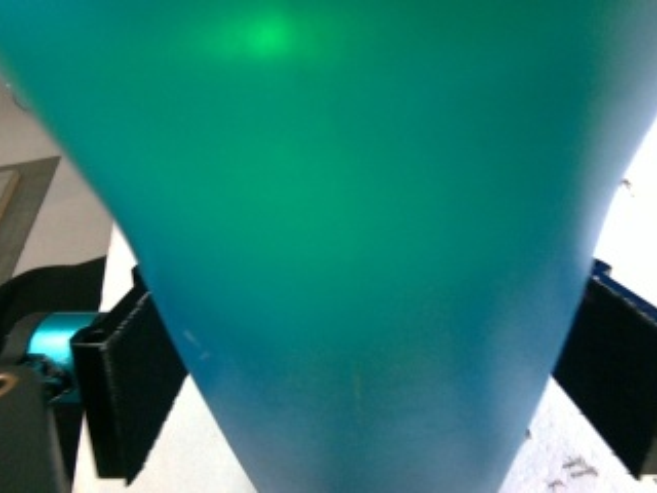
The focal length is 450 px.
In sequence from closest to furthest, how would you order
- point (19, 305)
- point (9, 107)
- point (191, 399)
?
point (191, 399), point (19, 305), point (9, 107)

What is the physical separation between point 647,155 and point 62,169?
5.112 ft

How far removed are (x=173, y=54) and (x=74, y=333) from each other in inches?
2.03

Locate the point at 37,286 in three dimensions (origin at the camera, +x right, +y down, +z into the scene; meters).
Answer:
(-0.201, 0.028, 0.301)

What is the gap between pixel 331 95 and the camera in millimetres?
36

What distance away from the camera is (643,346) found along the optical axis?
0.228 feet

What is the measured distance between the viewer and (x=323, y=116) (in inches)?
1.48

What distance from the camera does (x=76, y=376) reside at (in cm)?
6.7

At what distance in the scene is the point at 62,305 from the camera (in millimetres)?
290

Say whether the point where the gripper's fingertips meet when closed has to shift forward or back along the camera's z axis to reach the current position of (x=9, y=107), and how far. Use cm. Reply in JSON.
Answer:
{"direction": "forward", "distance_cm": 160.1}

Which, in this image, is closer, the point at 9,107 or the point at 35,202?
the point at 35,202

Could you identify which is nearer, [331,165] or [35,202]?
[331,165]

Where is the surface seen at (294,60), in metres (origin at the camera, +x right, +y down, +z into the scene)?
(-0.003, -0.015, 0.035)

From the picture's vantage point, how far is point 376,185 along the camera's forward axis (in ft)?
0.135

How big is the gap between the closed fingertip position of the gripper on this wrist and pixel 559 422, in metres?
0.094

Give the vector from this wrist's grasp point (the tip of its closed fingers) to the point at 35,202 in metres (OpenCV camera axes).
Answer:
(-0.877, -0.138, 1.183)

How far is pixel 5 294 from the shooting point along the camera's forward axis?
292 millimetres

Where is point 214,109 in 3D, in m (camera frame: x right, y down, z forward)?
(-0.010, -0.012, 0.038)

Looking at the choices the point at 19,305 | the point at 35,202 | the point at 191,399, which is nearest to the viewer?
the point at 191,399

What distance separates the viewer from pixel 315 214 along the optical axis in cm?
4.3

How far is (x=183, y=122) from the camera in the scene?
1.56 inches

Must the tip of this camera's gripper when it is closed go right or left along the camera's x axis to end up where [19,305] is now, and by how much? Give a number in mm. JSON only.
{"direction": "left", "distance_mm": 209}

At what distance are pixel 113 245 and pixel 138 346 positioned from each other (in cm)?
17.2

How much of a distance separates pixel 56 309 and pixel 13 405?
274mm
